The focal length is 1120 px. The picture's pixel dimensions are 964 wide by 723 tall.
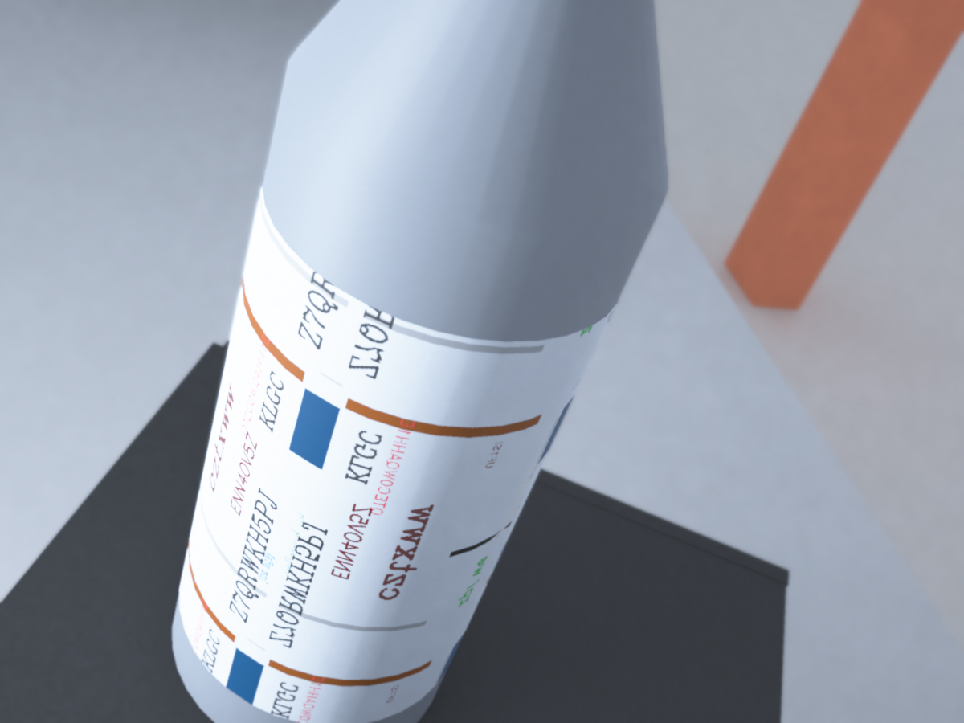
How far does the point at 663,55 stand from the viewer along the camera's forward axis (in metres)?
3.40

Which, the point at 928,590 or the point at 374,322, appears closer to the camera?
the point at 374,322

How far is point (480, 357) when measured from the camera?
18.6cm

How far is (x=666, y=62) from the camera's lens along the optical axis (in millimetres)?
3363

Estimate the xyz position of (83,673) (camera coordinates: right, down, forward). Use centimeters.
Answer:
(-9.2, 7.2, 26.0)

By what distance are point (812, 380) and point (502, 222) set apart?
218.8cm

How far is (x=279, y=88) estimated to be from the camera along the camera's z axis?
3.890 ft

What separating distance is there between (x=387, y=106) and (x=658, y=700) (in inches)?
7.76

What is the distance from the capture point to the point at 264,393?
0.20 metres

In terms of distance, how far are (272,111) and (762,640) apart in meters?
0.93

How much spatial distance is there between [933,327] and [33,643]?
8.483 feet

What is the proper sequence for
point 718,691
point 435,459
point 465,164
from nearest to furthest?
point 465,164 → point 435,459 → point 718,691

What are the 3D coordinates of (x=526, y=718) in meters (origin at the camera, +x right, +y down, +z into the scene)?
(0.011, 0.091, 0.286)

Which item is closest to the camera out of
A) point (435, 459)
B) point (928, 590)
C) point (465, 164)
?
point (465, 164)

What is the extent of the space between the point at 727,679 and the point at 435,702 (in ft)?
0.29

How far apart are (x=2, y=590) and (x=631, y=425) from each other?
0.49 meters

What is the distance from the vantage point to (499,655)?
0.981ft

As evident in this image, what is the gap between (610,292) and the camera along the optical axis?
193 millimetres

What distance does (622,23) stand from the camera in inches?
6.65

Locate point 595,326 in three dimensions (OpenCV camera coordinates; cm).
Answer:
(2.0, -0.6, 19.8)

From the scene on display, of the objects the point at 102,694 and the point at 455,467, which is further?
the point at 102,694

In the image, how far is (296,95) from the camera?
0.18 m

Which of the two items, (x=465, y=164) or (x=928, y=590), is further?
(x=928, y=590)
